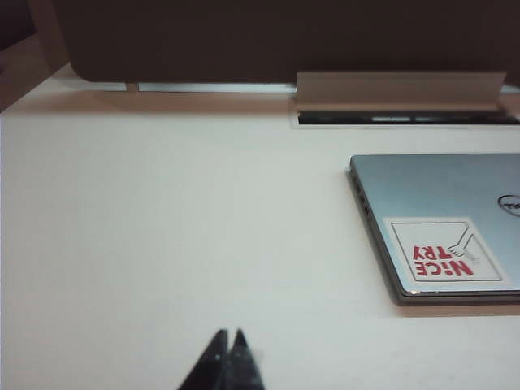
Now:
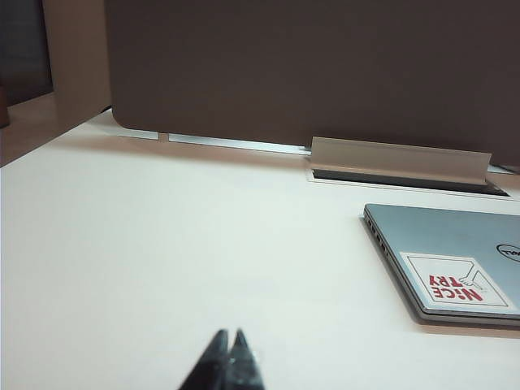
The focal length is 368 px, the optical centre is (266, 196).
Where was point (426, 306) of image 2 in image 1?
[406, 288]
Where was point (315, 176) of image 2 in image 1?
[301, 121]
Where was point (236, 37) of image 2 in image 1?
out of view
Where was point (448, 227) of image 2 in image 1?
[443, 179]
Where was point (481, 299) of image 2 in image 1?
[471, 273]
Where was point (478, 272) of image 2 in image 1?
[472, 237]
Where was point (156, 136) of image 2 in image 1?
[124, 88]
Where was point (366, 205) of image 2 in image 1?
[352, 158]
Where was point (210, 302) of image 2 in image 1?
[168, 299]
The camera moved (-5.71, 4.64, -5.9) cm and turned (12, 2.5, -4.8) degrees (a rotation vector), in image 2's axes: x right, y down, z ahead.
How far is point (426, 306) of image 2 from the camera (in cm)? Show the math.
Match in image 1: (406, 288)
Lens distortion: small
Without the rotation = (406, 288) rotated by (-12, -2.5, 4.8) degrees = (386, 385)
Disparity in y = 385 - 306 = 79 px
Pixels from centre = 385 - 196 = 189 px
Depth = (focal length * move down - pixels from centre * move ahead) / disparity = (368 * 4.64 - 189 * (-5.9)) / 79 = (1707.52 - (-1115.1)) / 79 = 2822.62 / 79 = 35.7 cm
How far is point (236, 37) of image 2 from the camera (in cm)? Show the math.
Match in image 1: out of view, so can't triangulate
Depth by eye ≈ 68.6 cm
